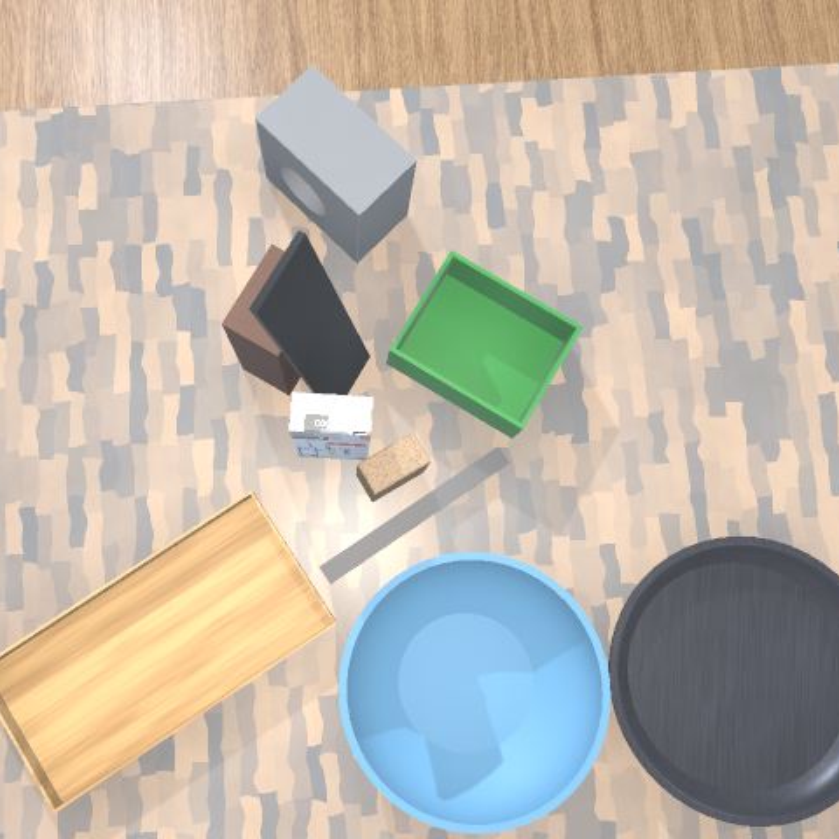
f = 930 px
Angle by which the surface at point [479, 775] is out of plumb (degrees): 55
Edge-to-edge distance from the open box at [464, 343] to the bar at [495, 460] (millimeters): 9
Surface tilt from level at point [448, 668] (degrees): 0
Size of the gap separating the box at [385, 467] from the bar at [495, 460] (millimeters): 12
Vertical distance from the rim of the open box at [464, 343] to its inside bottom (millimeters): 30
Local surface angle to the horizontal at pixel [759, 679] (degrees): 0
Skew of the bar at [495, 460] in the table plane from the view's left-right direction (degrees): 35
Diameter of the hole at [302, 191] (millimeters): 37
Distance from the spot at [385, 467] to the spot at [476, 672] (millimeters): 127
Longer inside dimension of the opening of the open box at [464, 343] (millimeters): 80
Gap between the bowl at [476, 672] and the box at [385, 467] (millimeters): 42
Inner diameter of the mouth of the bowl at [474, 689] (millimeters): 132
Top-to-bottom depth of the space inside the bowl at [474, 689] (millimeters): 34
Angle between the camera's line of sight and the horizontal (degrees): 79
